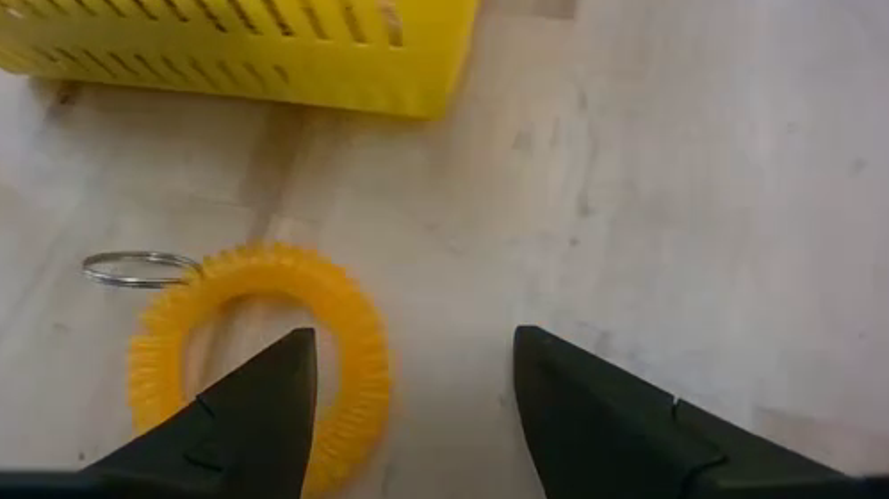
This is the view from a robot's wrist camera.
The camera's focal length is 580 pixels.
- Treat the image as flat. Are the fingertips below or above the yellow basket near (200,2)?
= below
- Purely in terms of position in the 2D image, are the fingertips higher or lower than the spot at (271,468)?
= higher
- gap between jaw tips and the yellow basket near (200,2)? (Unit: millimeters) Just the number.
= 73
